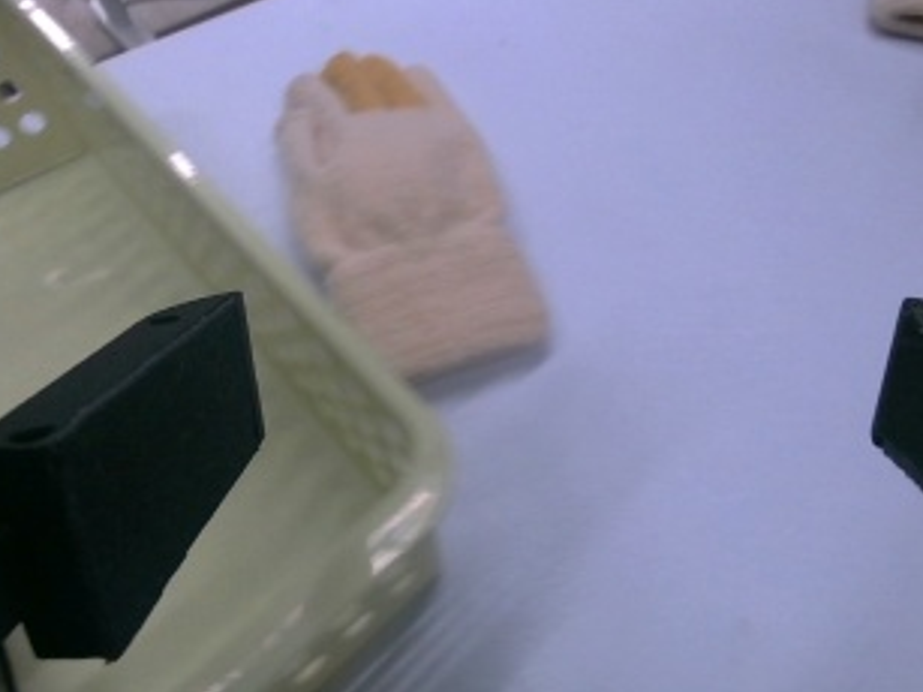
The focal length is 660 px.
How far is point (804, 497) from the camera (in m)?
0.213
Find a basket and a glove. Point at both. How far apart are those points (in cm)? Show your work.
Basket: at (64, 224), depth: about 27.4 cm
Glove: at (395, 194), depth: about 25.0 cm
Offset across the image: about 14.6 cm
Depth offset = 27.4 - 25.0 = 2.4 cm
Total distance = sqrt(offset across the image^2 + depth offset^2) = sqrt(14.6^2 + 2.4^2) = 14.8 cm
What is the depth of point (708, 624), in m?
0.190
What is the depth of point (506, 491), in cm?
21.3
